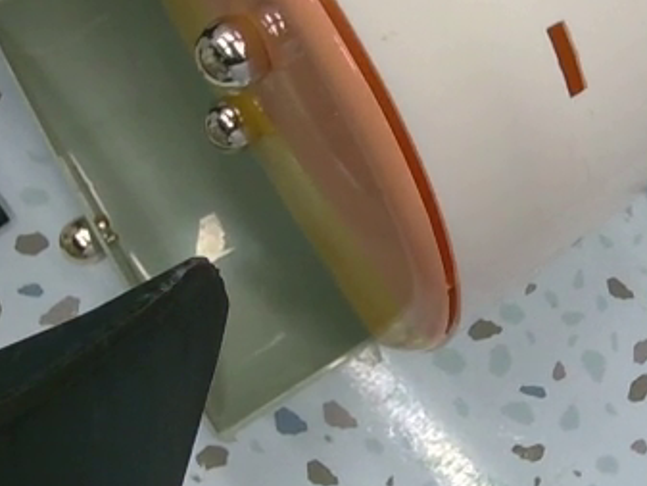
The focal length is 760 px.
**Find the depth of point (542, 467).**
Roughly 43.0 cm

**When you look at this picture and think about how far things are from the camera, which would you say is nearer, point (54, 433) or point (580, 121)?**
Point (54, 433)

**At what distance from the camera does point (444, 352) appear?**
Roughly 43.5 cm

